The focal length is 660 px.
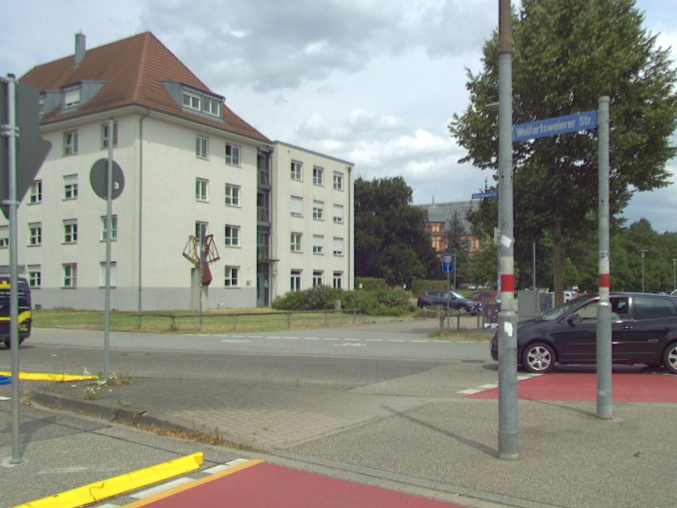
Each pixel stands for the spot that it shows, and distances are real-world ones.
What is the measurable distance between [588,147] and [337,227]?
3663 centimetres

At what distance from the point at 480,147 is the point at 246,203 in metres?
26.9

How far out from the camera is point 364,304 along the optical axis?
4052cm

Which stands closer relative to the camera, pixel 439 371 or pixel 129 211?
pixel 439 371

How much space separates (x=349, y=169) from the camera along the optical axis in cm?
5783

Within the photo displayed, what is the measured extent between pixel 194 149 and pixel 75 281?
10954mm

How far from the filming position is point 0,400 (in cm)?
890

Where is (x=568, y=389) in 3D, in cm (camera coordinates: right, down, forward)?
(346, 197, 989)

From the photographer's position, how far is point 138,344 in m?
20.5

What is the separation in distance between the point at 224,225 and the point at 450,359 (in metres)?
31.4

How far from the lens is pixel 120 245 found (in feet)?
128

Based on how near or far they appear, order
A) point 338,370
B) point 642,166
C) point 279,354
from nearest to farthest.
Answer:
point 338,370, point 279,354, point 642,166

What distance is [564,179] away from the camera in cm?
2229

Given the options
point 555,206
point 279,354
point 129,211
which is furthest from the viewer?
point 129,211

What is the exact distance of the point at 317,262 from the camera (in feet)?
175

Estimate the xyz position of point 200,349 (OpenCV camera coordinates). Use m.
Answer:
(-3.78, 2.54, 18.24)

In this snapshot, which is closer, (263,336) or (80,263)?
(263,336)

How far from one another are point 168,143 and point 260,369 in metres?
30.6

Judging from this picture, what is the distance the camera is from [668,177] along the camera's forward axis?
21241 mm

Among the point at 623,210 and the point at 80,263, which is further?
the point at 80,263

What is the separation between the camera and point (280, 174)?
49695mm

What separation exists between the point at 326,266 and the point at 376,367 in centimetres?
4128

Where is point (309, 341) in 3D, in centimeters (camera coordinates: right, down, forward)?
(-91, 265, 2083)
